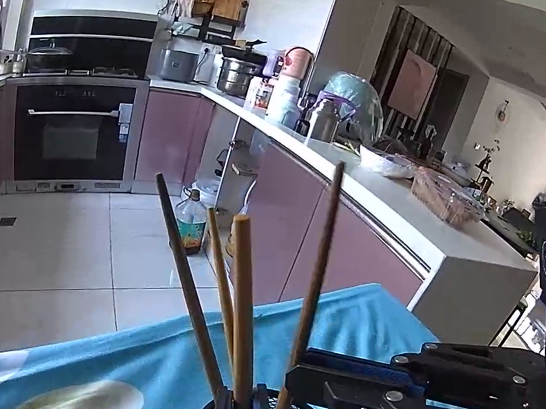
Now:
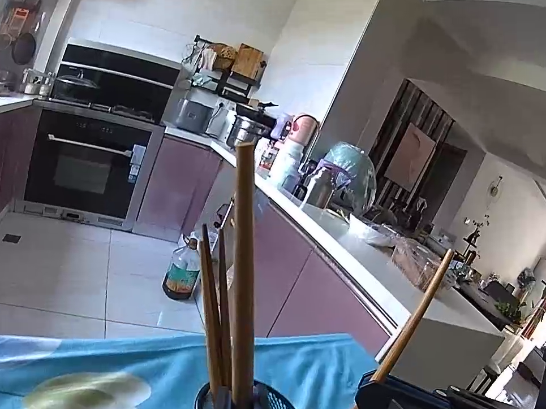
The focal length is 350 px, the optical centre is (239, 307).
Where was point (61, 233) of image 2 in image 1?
[58, 206]
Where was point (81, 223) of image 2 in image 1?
[77, 193]
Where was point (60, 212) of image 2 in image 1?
[54, 185]
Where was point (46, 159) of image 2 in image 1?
[30, 135]
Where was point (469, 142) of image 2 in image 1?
[471, 66]
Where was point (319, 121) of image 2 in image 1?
[313, 52]
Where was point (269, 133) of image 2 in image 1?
[260, 71]
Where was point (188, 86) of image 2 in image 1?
[169, 36]
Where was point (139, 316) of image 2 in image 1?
[150, 278]
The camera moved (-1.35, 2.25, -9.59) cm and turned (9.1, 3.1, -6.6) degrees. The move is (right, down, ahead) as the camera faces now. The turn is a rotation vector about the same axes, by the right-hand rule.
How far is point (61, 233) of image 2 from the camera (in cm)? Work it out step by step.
Same point in image 1: (58, 206)
Lens distortion: too large to triangulate
Estimated depth ≈ 201.4 cm
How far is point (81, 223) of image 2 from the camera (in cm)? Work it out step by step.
Same point in image 1: (77, 193)
Lens distortion: too large to triangulate
Estimated depth ≈ 221.1 cm
